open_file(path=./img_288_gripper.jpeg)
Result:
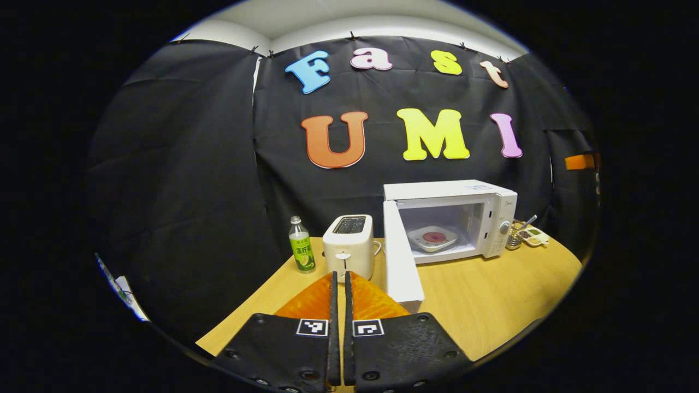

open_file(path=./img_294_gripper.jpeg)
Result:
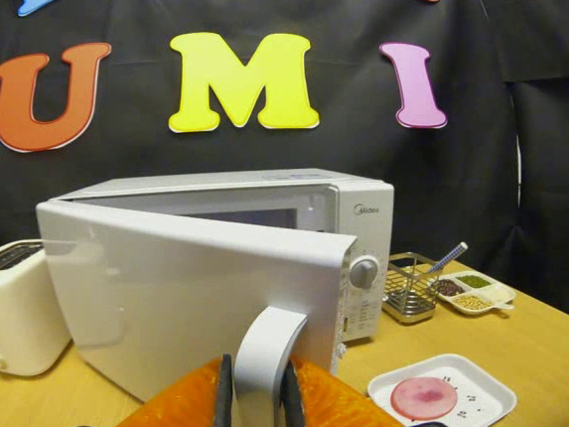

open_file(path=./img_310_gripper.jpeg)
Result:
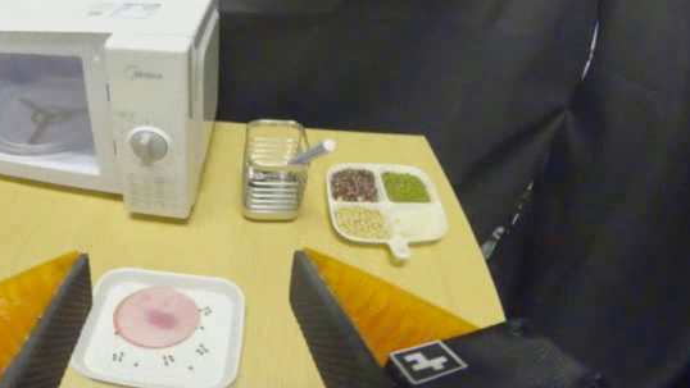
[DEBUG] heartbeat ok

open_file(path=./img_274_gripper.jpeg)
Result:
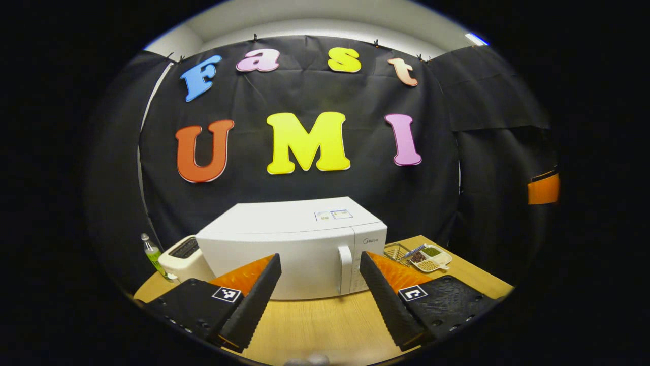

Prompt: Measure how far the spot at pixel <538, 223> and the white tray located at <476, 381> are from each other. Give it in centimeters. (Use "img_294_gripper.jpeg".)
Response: 72.8 cm

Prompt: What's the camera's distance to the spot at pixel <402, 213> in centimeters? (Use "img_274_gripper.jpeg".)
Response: 73.2 cm

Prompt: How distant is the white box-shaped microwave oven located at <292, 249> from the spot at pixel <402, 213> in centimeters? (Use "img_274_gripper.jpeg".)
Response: 64.5 cm

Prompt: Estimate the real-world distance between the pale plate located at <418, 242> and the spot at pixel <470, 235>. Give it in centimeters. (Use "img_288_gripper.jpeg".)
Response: 18.8 cm

